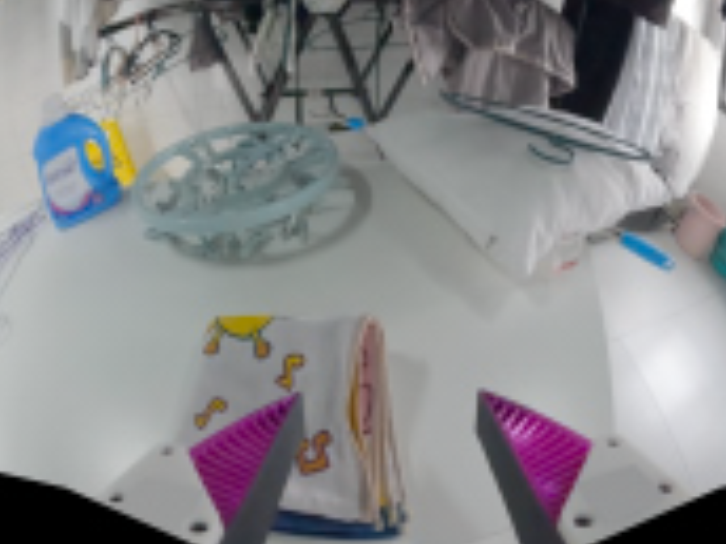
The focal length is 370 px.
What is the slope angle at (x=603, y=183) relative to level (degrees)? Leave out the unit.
46
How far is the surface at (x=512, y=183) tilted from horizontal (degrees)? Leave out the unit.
34
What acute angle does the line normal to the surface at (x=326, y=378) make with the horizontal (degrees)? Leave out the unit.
65
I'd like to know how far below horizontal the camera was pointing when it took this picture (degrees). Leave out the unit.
43
